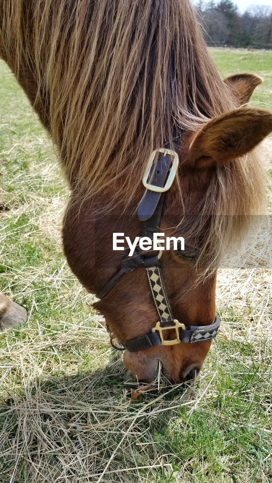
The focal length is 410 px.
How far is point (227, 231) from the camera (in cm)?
60.7
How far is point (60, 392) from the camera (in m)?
0.834
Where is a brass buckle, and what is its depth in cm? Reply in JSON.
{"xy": [170, 173], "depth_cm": 56.4}
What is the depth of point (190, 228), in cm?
59.8
